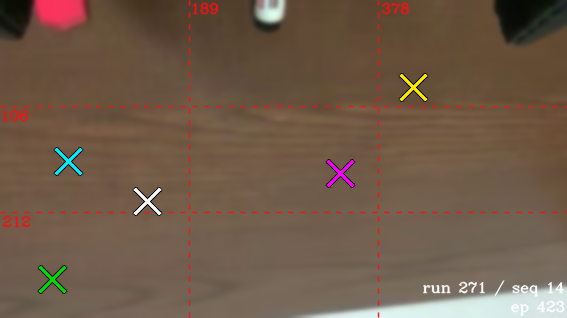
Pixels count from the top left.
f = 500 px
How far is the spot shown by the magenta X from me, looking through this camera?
0.398 metres

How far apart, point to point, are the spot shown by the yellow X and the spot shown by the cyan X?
0.240 metres

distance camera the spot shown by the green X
0.442 metres

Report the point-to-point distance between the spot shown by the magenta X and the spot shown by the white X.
0.153 metres

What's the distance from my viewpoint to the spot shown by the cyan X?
0.336 metres

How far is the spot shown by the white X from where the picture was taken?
0.383 metres

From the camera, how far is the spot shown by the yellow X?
0.341 metres

